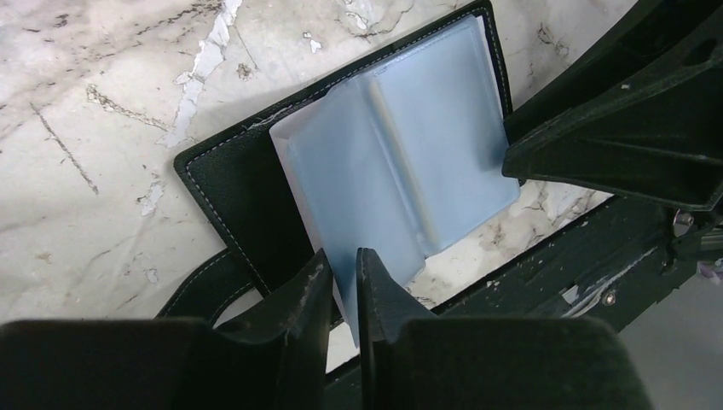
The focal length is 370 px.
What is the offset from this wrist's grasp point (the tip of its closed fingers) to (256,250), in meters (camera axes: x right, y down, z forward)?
(-0.038, -0.002, 0.005)

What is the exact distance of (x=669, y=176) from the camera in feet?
0.503

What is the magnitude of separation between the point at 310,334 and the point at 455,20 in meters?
0.153

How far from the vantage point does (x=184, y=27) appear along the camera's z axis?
127mm

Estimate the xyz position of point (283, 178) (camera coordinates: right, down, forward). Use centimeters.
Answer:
(-3.4, -1.3, 15.2)

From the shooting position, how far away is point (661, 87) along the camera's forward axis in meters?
0.127

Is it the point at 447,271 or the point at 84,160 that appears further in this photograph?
the point at 447,271

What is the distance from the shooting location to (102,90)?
12.0cm

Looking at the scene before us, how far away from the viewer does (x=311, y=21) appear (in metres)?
0.146

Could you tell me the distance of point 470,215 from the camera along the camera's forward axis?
19.0 cm

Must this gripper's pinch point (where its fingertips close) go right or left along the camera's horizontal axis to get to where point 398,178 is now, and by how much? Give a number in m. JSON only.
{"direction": "right", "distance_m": 0.023}

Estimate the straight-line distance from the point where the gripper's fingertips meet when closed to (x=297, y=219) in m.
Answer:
0.028

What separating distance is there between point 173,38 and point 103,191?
5.8 centimetres

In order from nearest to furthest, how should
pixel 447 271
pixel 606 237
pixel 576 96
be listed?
pixel 576 96 < pixel 447 271 < pixel 606 237

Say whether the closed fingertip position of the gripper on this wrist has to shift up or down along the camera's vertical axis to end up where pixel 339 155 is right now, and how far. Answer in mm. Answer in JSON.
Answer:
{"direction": "up", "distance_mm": 39}

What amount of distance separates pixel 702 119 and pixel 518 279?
0.135m

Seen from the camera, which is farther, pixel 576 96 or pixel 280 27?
pixel 576 96

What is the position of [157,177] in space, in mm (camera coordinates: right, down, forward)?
(-76, -12, 133)

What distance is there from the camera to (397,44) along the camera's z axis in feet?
0.522

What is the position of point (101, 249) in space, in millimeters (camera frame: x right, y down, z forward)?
(-94, 14, 130)

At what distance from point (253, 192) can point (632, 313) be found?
0.335m

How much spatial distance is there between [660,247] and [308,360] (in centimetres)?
35.3

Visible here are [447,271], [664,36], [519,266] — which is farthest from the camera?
[519,266]

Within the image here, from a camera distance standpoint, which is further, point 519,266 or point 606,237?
point 606,237

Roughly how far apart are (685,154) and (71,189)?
220 mm

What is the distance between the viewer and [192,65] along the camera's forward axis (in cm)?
13.0

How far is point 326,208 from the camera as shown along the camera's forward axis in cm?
13.9
